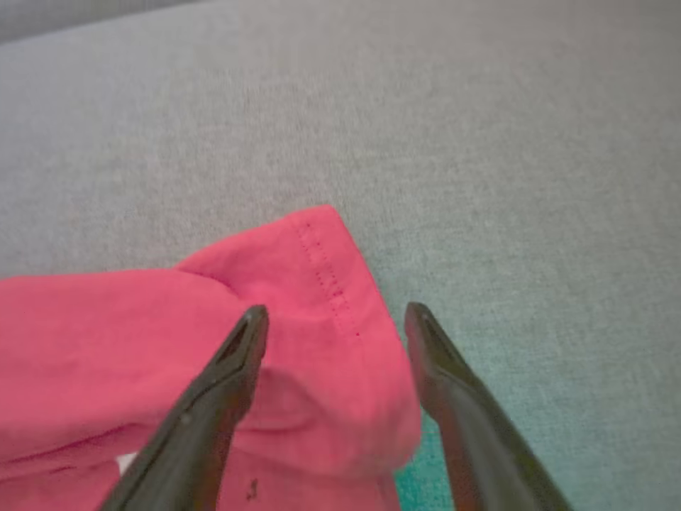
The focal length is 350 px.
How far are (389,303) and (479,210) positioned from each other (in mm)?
60

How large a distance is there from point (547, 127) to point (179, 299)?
0.625 ft

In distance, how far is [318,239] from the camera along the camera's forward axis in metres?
0.13

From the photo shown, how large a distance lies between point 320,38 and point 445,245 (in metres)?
0.16

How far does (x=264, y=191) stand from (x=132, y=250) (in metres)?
0.07

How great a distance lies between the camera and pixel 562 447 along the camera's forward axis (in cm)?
12.0

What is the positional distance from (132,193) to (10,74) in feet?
0.56

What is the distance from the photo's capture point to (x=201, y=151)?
18.1 cm

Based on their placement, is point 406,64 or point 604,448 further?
point 406,64

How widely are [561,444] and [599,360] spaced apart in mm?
34

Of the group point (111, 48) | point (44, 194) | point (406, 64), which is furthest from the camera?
point (111, 48)

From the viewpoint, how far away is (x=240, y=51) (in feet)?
0.72

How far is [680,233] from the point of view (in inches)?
5.97

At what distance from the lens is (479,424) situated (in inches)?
2.59

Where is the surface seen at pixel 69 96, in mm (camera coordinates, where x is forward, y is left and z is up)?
(211, 169, 100)

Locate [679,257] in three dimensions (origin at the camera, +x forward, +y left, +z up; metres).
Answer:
(0.147, -0.142, -0.001)

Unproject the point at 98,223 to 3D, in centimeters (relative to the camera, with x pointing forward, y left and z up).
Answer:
(16.5, 11.6, 1.5)

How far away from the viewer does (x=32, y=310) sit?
0.455 ft

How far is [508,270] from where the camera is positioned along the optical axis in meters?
0.15

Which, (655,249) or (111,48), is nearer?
(655,249)

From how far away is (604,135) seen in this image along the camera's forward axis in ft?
0.58

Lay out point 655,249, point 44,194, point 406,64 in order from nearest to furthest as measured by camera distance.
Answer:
point 655,249, point 44,194, point 406,64
